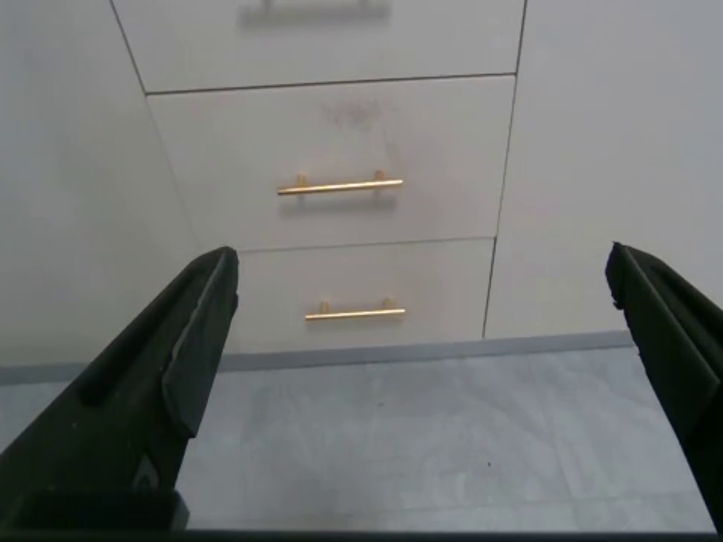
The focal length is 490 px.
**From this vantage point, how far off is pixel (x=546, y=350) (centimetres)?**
87 cm.

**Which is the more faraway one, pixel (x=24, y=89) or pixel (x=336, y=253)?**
Pixel (x=336, y=253).

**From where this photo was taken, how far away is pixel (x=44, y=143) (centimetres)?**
57 cm.

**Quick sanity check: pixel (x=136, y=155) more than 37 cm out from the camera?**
Yep.

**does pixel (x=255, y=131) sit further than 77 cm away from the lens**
Nope.

